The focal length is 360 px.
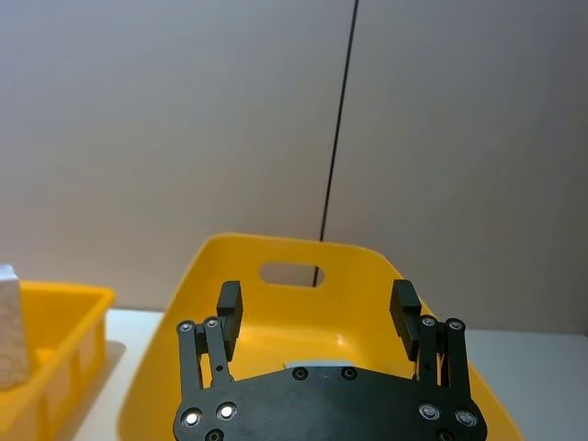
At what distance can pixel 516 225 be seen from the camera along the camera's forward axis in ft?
1.562

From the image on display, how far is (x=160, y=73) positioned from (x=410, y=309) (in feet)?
1.156

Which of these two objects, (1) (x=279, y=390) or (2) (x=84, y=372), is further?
(2) (x=84, y=372)

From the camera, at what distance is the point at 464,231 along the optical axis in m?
0.472

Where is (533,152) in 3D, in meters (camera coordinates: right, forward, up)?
(0.298, 0.448, 0.085)

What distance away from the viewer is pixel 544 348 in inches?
19.49

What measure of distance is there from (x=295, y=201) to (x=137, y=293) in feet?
0.752

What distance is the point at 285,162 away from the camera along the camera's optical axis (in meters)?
0.421

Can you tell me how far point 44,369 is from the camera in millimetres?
246

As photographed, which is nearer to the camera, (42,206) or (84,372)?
(84,372)

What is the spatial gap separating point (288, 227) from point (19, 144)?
0.309 m

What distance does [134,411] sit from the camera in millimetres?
178

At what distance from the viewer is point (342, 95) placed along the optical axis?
1.333 ft

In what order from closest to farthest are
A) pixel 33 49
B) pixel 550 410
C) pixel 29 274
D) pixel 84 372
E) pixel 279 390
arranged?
1. pixel 279 390
2. pixel 84 372
3. pixel 33 49
4. pixel 550 410
5. pixel 29 274

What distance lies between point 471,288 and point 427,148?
211 mm

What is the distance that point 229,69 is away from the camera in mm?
385

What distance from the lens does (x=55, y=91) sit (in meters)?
0.374

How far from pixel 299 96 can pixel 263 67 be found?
0.049 metres

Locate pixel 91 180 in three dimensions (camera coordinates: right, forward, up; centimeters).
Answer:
(-23.0, 40.5, 4.5)

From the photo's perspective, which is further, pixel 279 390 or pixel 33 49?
pixel 33 49

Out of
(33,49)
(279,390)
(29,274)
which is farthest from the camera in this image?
(29,274)

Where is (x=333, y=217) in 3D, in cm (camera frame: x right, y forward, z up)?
(4.7, 44.8, 0.4)

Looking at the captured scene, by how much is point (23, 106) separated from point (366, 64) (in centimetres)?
36.9
